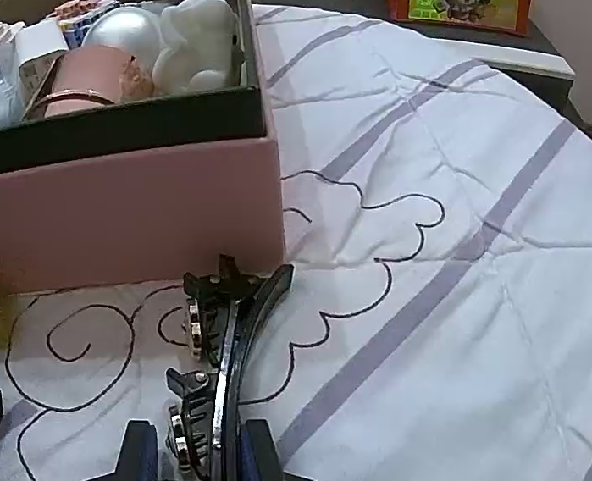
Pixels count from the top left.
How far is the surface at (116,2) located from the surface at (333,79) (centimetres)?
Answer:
About 14.3 centimetres.
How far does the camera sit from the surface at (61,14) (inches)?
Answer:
That's 10.6 inches.
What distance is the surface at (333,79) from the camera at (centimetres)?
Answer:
About 23.3 centimetres.
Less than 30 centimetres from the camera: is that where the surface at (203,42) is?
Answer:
yes
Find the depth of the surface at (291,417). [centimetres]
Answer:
I'd estimate 12.0 centimetres.
